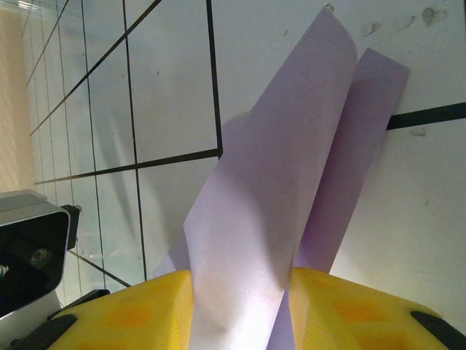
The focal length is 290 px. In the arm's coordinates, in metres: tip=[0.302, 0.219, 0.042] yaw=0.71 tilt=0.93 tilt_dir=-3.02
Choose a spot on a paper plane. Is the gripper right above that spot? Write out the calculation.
Paper plane: pixel (291, 182)
Where the gripper would land: (250, 280)
Gap right in the image ~ 0.014 m
Gap up in the image ~ 0.033 m
Image right, in the arm's axes = (cos(yaw), sin(yaw)) = (cos(0.71), sin(0.71)) = (0.758, 0.652)
Image up, in the arm's axes = (-sin(yaw), cos(yaw)) = (-0.652, 0.758)
Move = gap right * image right + gap up * image up = 0.014 * (0.758, 0.652) + 0.033 * (-0.652, 0.758) = (-0.011, 0.034) m
Target = tip + move = (0.302, 0.219) + (-0.011, 0.034) = (0.291, 0.253) m
Distance to move = sqrt((-0.011)**2 + 0.034**2) = 0.036 m
Lined up (within 0.02 m)? 0.036 >= 0.02, so no
